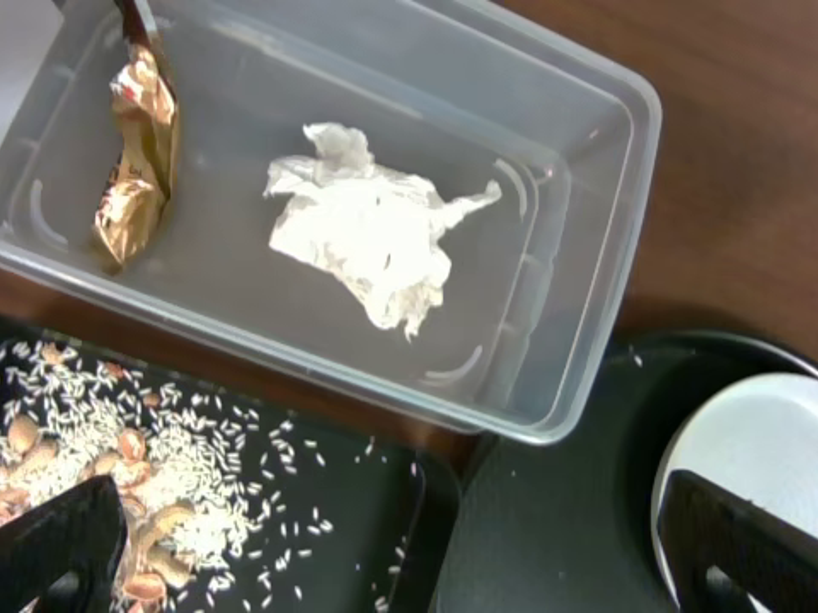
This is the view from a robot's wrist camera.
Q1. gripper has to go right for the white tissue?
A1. Nope

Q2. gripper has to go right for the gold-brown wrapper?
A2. Nope

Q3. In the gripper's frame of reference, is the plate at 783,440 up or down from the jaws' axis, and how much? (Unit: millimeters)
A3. down 173

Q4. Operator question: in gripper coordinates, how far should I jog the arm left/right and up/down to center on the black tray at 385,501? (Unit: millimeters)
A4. left 6 / down 174

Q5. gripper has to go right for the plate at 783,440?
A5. Yep

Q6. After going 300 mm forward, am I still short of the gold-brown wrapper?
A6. Nope

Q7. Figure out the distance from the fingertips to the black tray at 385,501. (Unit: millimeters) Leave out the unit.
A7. 245

